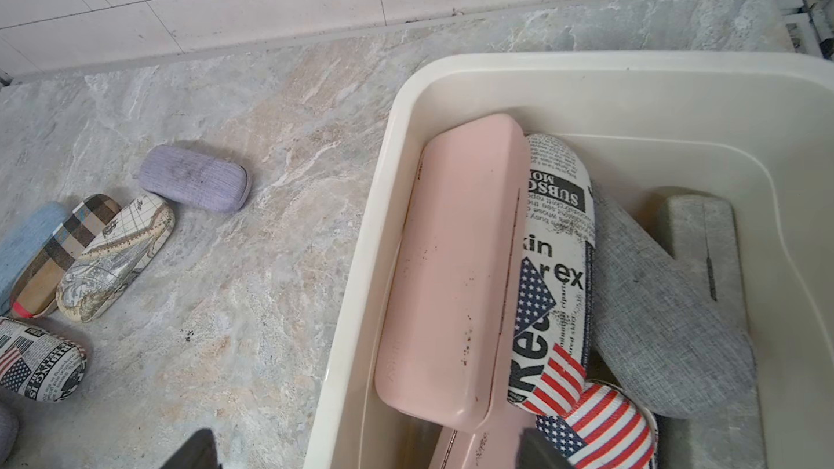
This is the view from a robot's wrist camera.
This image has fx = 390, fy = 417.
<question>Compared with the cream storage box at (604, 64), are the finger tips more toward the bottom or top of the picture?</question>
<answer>Bottom.</answer>
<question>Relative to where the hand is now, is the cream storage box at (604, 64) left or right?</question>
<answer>Right.</answer>
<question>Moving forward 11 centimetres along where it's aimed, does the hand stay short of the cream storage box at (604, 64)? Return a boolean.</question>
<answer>True</answer>
